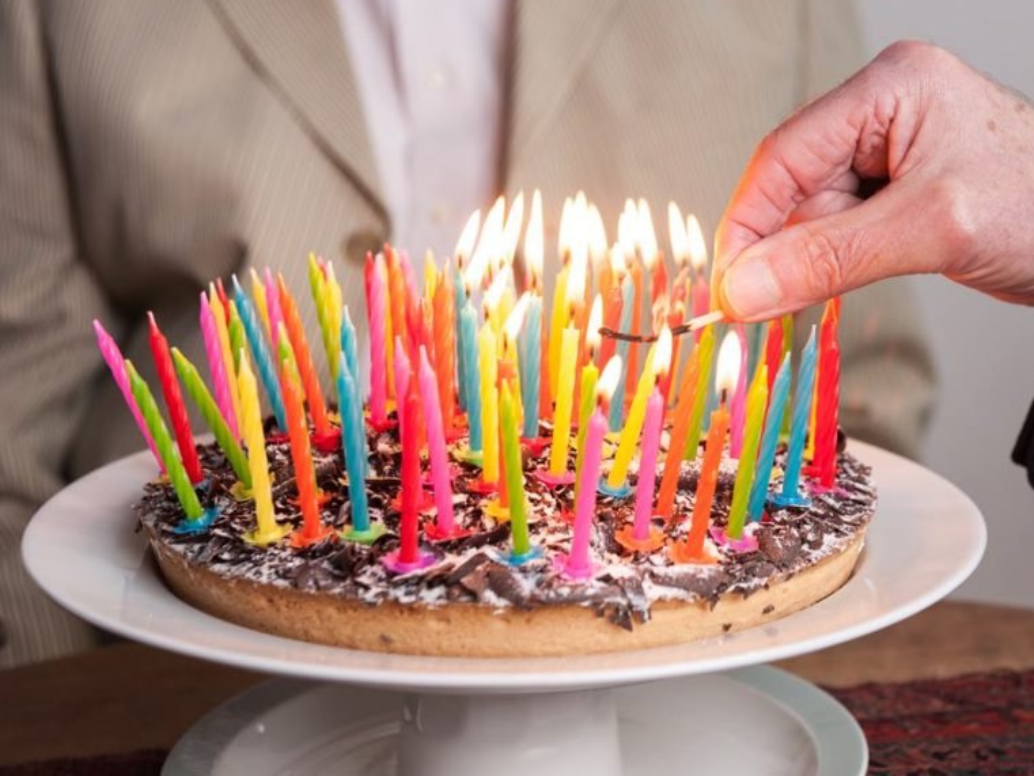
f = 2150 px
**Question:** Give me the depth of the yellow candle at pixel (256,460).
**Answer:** 28.5 in

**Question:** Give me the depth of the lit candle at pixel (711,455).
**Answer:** 28.3 in

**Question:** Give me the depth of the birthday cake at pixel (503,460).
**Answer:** 28.7 in

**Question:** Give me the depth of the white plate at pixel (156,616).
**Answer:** 27.6 in

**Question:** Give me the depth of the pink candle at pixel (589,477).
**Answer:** 27.5 in

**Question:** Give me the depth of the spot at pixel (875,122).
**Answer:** 32.4 in

